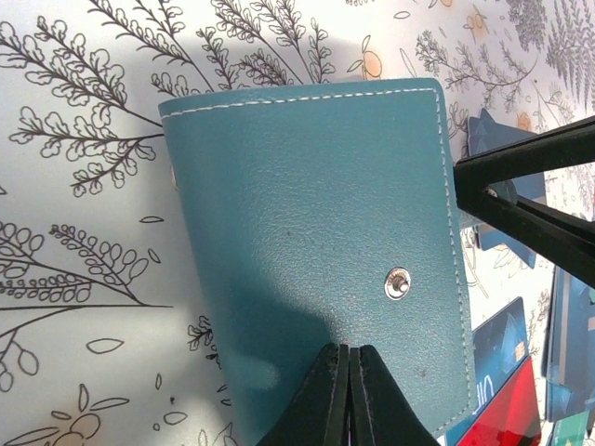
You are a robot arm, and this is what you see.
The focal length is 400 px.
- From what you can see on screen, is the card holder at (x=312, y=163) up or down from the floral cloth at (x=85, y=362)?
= up
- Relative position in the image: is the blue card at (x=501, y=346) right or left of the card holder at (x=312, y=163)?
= right
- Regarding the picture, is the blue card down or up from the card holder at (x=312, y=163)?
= down
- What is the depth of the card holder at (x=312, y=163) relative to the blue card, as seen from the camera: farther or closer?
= closer
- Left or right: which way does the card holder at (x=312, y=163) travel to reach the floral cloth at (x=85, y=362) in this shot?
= left
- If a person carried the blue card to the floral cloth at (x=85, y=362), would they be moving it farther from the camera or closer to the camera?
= closer
